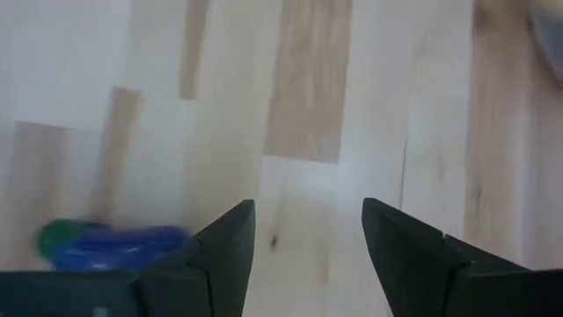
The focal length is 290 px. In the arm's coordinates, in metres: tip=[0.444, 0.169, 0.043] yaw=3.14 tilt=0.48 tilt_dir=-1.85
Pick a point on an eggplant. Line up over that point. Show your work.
Eggplant: at (127, 248)
Going straight down, the gripper lands at: (288, 202)
Error right in the picture: about -0.074 m
Error up in the picture: about -0.019 m
Picture right, in the arm's axes = (cos(yaw), sin(yaw)) = (cos(3.14), sin(3.14)) = (-1.000, 0.002)
Picture up, in the arm's axes = (-sin(yaw), cos(yaw)) = (-0.002, -1.000)
Move = error right * picture right + error up * picture up = -0.074 * (-1.000, 0.002) + (-0.019) * (-0.002, -1.000) = (0.074, 0.019) m
New position = tip + move = (0.444, 0.169) + (0.074, 0.019) = (0.518, 0.188) m
Length of the move = sqrt(0.074^2 + 0.019^2) = 0.076 m
Already lined up (within 0.02 m)? 0.076 >= 0.02, so no
